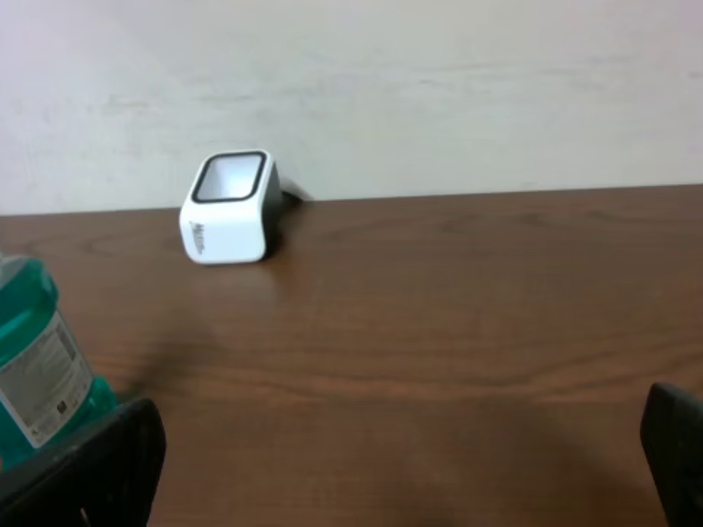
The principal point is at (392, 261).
Question: Tell me the coordinates of the bottle in the camera's frame of reference, where the axes are x forward, y left, z up, in cm.
Answer: 24.3, 19.9, -5.3

Question: Relative to the point where the closed fingertips meet, find the position of the white label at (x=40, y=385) along the camera axes x forward, y left, z up. Give the answer in cm.
Answer: 16.6, 19.5, -3.4

